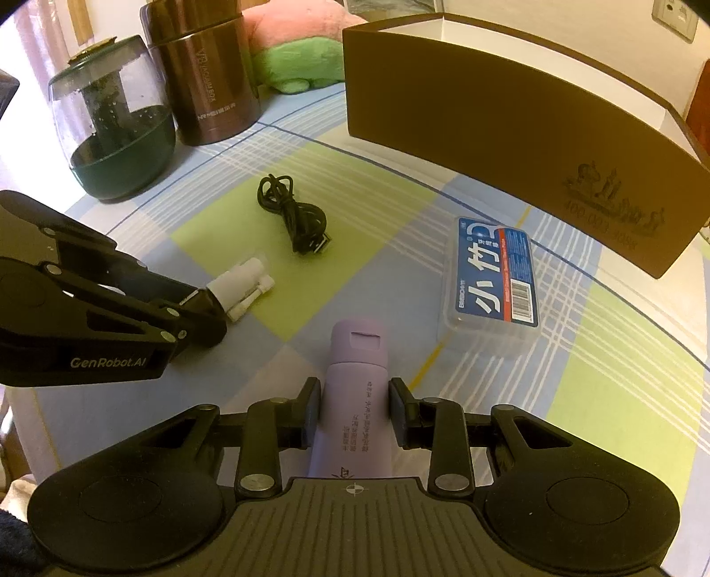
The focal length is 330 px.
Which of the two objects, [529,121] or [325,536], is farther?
[529,121]

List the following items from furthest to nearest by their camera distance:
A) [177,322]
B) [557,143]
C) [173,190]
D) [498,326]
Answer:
[173,190] → [557,143] → [498,326] → [177,322]

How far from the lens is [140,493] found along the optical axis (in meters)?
0.046

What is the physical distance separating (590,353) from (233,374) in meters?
0.223

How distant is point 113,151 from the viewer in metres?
0.220

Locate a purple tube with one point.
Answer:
[355,391]

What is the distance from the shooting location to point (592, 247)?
8.83 inches

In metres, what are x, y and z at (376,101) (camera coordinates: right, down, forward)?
(0.019, -0.185, 0.258)

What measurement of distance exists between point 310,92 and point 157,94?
0.218 meters

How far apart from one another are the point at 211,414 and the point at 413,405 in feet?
0.205

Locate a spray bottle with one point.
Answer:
[240, 284]

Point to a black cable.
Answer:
[293, 218]

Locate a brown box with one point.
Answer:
[510,129]

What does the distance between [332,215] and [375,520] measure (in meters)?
0.226

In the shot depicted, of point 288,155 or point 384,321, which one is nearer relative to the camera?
point 384,321

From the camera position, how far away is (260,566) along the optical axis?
1.42 inches

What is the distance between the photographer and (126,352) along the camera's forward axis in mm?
92

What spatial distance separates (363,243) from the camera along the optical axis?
228mm

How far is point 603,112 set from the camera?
148 mm

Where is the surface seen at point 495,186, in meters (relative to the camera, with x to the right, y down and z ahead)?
(0.124, -0.105, 0.259)

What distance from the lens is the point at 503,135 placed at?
0.216 metres
